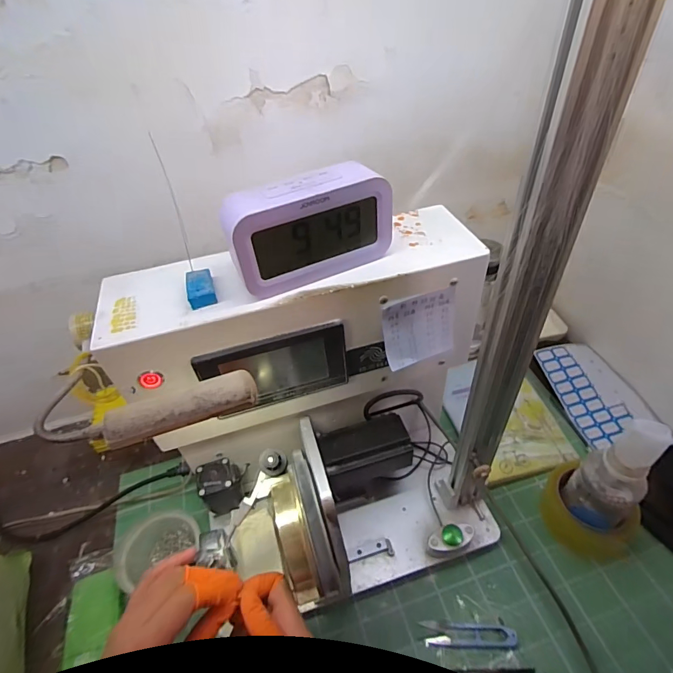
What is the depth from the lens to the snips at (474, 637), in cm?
45.3
